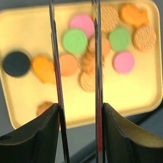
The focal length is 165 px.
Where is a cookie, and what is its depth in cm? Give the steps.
Position in the image: (74, 41)
Edge pixels: (74, 28), (74, 54)
Span in pixels = 54 - 28 = 26 px
Actual span ≈ 4.4 cm
Distance = focal length · actual span / span in pixels = 165 · 4.4 / 26 = 27.9 cm
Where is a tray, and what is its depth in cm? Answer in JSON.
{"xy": [132, 93], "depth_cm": 34.2}
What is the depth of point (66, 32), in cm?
28.5
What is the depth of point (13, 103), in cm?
30.1
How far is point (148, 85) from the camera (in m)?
0.346
